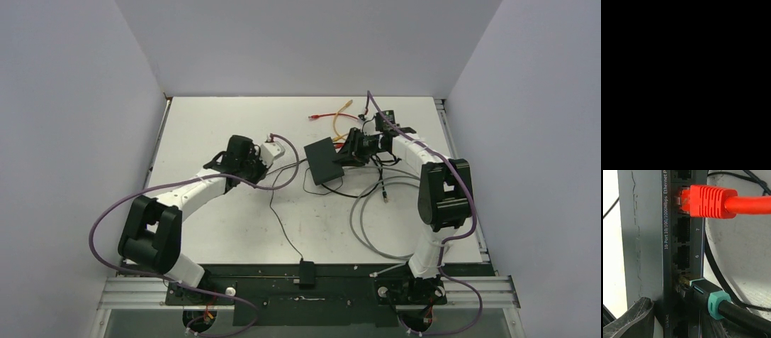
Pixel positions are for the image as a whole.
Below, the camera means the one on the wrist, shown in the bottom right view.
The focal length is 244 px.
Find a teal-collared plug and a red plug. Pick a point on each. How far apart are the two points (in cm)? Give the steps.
Teal-collared plug: pixel (709, 302), depth ≈ 10.7 cm
Red plug: pixel (706, 199), depth ≈ 9.6 cm
Difference in the image plane ≈ 4.2 cm
Depth difference = 10.7 − 9.6 = 1.1 cm
Distance = √(difference in the image plane² + depth difference²) = √(4.2² + 1.1²) = 4.3 cm
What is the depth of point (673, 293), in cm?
12.8
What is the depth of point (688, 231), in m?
0.121
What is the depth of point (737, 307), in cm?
10.0
